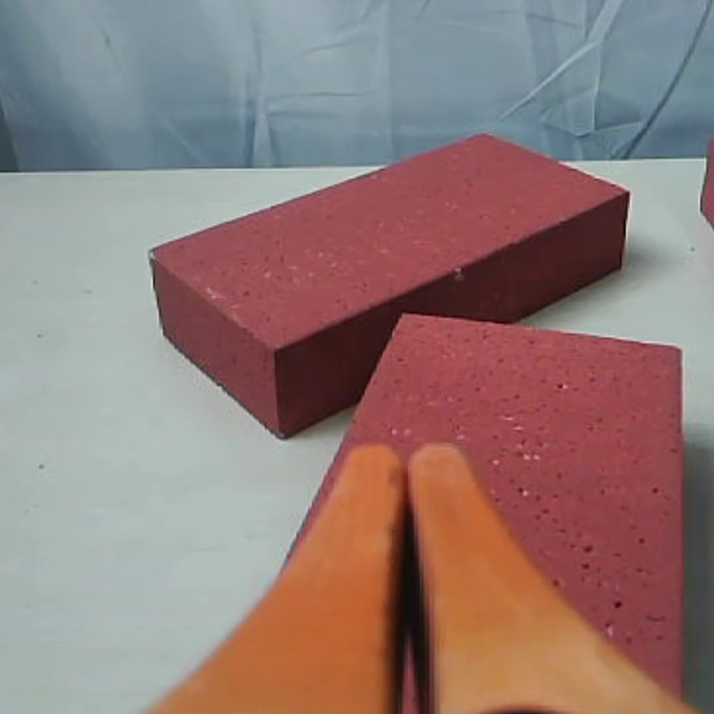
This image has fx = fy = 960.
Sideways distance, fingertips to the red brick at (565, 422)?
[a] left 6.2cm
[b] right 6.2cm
b
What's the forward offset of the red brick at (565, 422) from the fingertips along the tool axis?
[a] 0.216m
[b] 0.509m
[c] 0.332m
a
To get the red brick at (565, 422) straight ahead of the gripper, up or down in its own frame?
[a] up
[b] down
b
